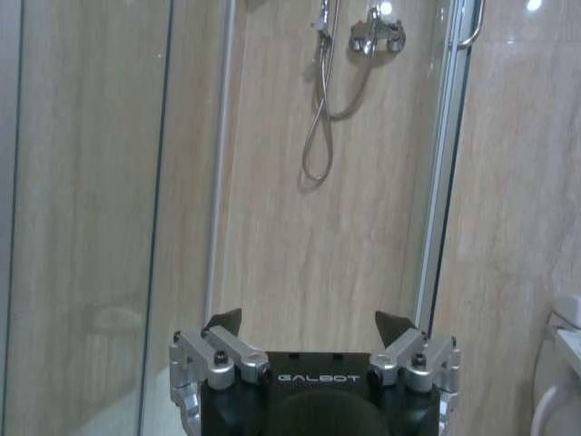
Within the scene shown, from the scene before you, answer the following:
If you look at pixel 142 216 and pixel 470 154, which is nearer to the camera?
pixel 142 216

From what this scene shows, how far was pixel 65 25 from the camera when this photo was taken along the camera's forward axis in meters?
0.625

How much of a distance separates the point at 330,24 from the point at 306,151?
0.390 metres

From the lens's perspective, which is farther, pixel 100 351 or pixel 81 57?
pixel 100 351

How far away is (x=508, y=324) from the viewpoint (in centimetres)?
101.5

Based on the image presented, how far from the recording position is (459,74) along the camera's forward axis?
699mm

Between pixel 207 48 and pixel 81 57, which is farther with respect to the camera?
pixel 207 48

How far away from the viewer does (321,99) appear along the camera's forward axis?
1200mm

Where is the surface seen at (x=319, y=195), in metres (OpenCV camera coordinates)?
(0.094, -0.079, 1.204)

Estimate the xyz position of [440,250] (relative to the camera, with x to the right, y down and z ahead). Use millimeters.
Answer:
(356, 53, 726)

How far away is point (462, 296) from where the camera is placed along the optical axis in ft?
3.474

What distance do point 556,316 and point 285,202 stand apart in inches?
37.68

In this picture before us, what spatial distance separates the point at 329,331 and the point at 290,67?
32.81 inches

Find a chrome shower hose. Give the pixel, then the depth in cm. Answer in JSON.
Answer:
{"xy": [318, 118], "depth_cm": 120.4}

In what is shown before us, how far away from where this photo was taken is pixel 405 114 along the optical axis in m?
1.110

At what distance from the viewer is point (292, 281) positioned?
123.9 centimetres

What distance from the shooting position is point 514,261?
39.72 inches

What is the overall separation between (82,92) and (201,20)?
1.624ft
